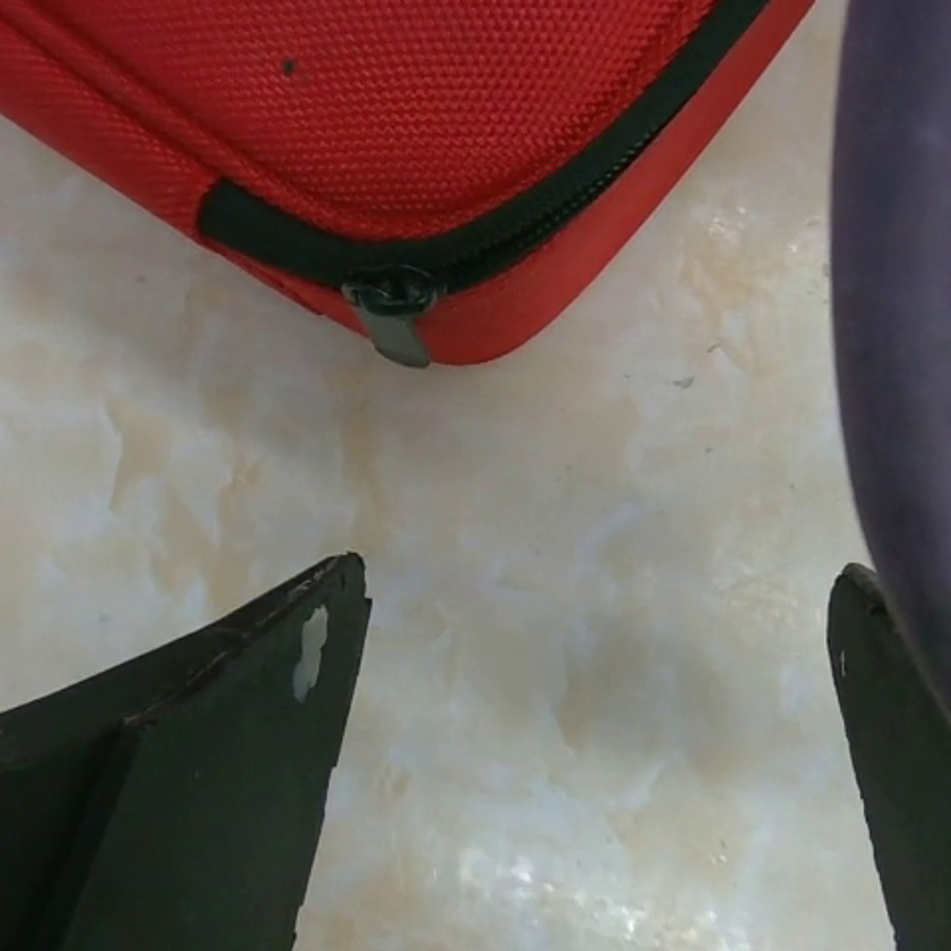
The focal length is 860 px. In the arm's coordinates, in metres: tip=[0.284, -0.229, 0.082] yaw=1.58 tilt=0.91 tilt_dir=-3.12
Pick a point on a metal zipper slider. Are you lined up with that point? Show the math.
Metal zipper slider: pixel (391, 296)
Going straight down, the gripper lands at: (592, 563)
Error right in the image ≈ -0.030 m
Error up in the image ≈ 0.044 m
Image right, in the arm's axes = (cos(yaw), sin(yaw)) = (cos(1.58), sin(1.58)) = (-0.009, 1.000)
Image up, in the arm's axes = (-sin(yaw), cos(yaw)) = (-1.000, -0.009)
Move = error right · image right + error up · image up = -0.030 · (-0.009, 1.000) + 0.044 · (-1.000, -0.009) = (-0.044, -0.030) m
New position = tip + move = (0.284, -0.229) + (-0.044, -0.030) = (0.240, -0.259) m
Length of the move = √((-0.044)² + (-0.030)²) = 0.053 m
Lined up (within 0.02 m)? 0.053 ≥ 0.02, so no
